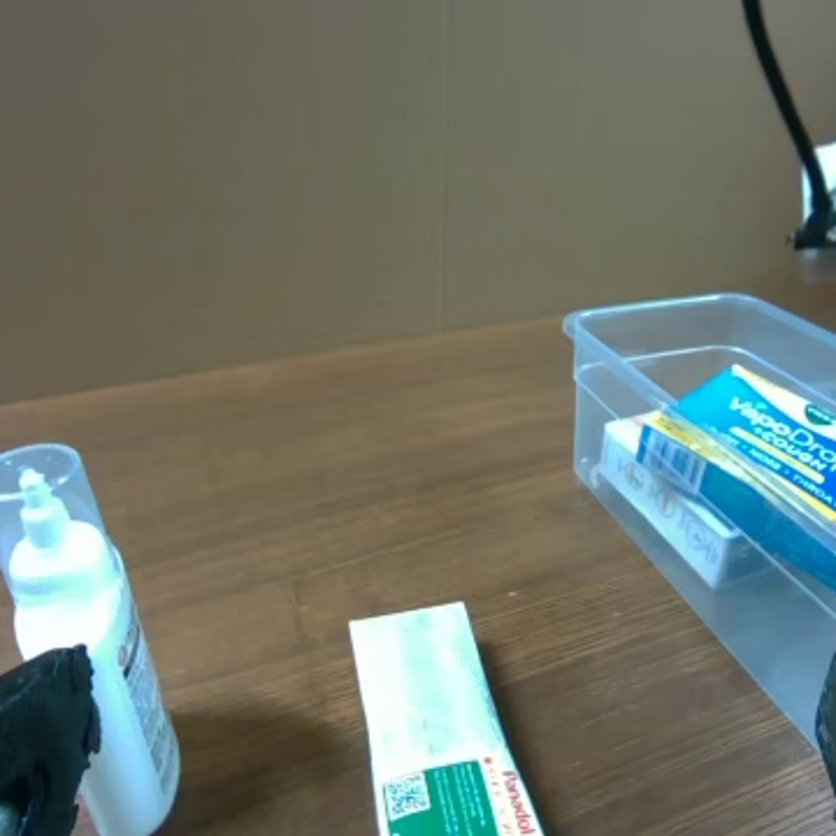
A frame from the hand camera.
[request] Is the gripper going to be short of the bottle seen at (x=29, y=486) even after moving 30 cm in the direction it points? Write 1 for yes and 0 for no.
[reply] 0
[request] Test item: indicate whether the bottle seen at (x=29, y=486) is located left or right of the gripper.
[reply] left
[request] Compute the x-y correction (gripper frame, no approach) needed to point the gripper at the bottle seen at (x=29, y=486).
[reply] left 12.0 cm; down 3.6 cm
